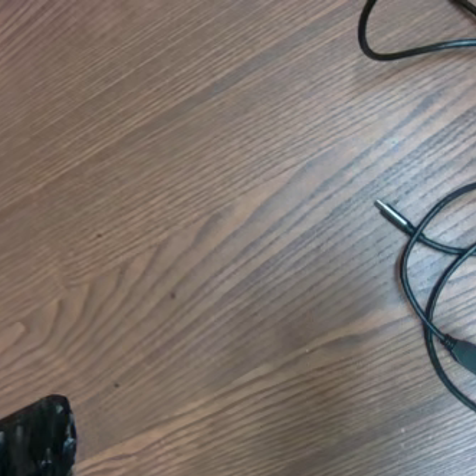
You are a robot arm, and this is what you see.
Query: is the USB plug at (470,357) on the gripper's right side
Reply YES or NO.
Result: YES.
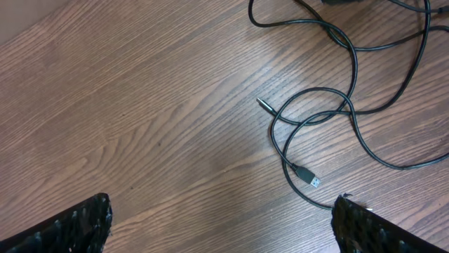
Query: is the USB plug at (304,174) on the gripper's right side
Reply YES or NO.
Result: YES.
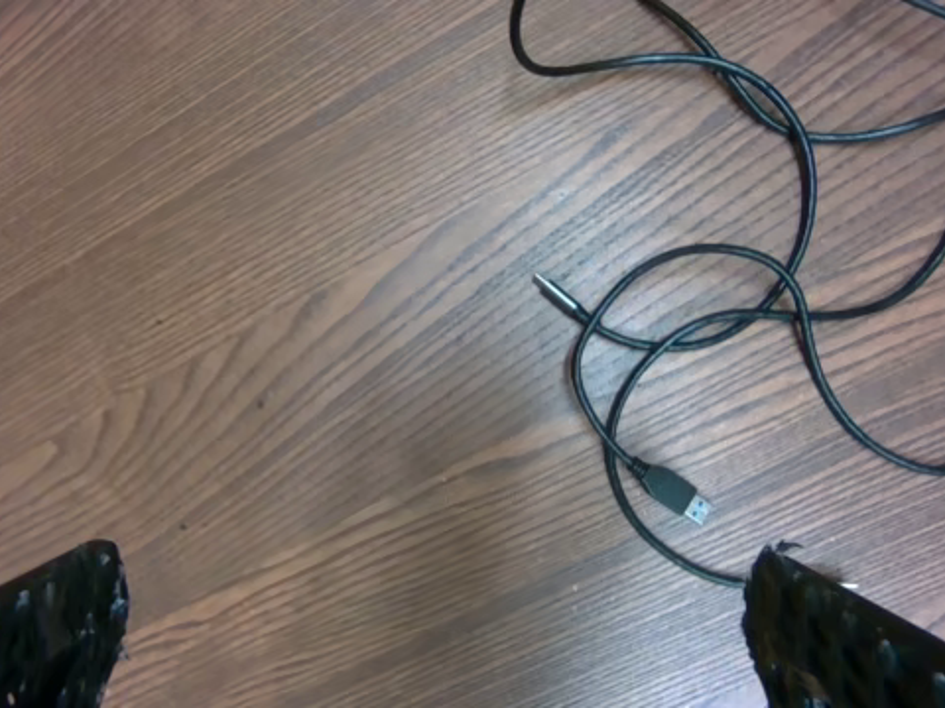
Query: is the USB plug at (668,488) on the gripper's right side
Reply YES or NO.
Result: YES.
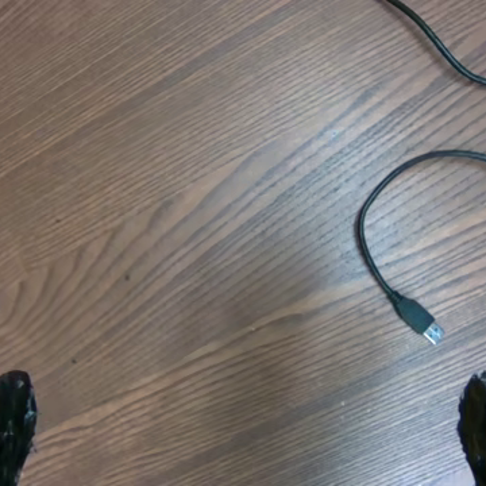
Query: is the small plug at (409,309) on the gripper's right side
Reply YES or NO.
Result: YES.
